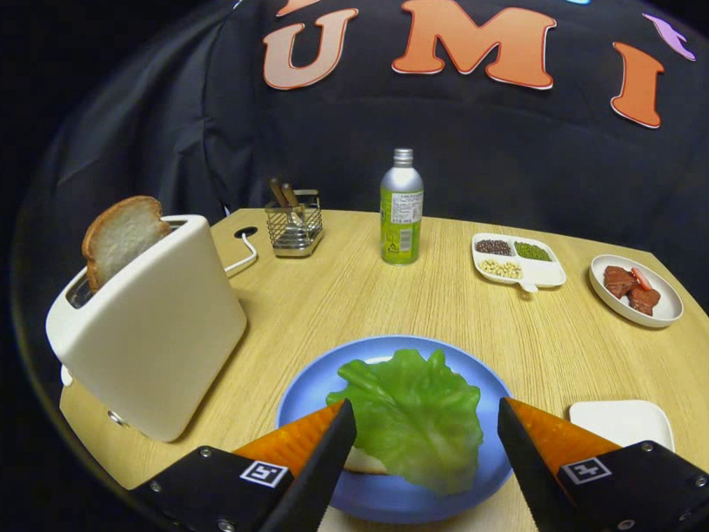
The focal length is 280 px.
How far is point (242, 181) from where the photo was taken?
0.93m

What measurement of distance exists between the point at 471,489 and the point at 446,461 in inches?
1.40

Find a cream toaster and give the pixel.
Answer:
(146, 329)

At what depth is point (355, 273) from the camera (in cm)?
44.7

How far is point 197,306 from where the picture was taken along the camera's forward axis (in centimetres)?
24.2

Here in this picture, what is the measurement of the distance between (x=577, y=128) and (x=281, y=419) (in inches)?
30.56

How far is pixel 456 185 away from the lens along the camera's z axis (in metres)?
0.64

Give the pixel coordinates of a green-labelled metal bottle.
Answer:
[403,212]

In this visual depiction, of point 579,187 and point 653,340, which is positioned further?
point 579,187

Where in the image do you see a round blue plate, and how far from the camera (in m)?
[307,391], 0.233 m

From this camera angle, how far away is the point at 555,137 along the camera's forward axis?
0.46m

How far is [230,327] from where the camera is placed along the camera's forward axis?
0.29 metres

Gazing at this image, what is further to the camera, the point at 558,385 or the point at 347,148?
the point at 347,148

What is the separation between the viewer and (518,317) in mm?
324

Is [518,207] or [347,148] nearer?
[518,207]

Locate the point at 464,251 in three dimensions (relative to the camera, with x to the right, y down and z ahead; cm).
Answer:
(19.6, -3.3, 48.8)

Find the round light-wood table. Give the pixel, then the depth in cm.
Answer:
(351, 303), 38.3 cm

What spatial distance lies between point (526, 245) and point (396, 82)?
523 millimetres

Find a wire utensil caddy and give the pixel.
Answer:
(293, 225)

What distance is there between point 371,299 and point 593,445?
1.110ft

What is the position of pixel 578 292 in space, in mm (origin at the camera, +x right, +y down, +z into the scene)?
(350, 43, 350)

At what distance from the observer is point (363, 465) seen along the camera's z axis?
16.9 cm

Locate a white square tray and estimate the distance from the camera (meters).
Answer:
(621, 420), 0.145 meters
